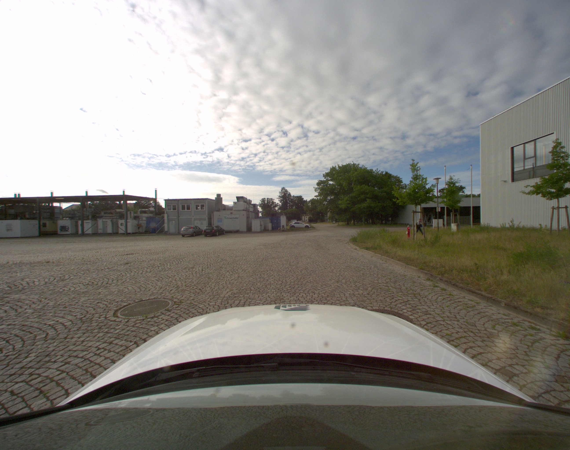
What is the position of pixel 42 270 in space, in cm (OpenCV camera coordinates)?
(-864, 162, 749)

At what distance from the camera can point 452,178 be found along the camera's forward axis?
22667 mm

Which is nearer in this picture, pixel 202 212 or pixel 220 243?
pixel 220 243

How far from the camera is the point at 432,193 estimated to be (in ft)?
43.8

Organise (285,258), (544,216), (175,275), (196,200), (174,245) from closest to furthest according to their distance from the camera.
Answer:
(175,275), (285,258), (174,245), (544,216), (196,200)

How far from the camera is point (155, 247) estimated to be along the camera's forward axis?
543 inches

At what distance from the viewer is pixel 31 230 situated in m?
36.3

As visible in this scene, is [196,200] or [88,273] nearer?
[88,273]

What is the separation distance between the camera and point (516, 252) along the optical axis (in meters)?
6.80

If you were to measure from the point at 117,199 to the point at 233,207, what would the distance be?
24.3 metres

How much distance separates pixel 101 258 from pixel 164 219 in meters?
34.2

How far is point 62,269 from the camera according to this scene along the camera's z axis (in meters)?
7.45

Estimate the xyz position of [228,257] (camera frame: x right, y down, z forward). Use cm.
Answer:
(-266, 149, 943)

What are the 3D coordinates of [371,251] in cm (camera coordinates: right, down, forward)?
(413, 136, 1072)

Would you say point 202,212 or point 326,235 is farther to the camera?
point 202,212

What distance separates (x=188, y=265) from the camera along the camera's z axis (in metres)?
7.86

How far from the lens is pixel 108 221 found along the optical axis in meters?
39.2

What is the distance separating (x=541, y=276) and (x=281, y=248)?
10.3 meters

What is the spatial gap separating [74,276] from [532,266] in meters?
13.1

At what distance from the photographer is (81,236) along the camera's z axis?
36.0 metres

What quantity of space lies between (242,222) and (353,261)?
2924 centimetres

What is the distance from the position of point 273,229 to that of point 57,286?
1423 inches

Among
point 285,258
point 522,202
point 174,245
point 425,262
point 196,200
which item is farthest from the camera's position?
point 196,200
